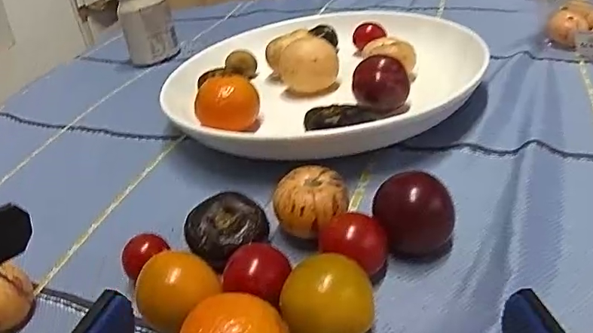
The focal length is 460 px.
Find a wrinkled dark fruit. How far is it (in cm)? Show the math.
Location: (338, 115)
Endpoints: (304, 121), (371, 110)
Span in pixels = sqrt((371 - 304)^2 + (121 - 110)^2) = 68 px
Actual span: about 4.2 cm
Distance from the camera = focal length * actual span / span in pixels = 460 * 4.2 / 68 = 28.4 cm
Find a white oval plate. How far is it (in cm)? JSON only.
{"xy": [451, 57], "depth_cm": 36.8}
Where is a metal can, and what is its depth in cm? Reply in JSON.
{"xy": [145, 19], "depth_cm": 50.1}
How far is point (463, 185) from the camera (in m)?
0.26
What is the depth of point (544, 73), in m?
0.36
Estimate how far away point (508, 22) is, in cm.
47.9
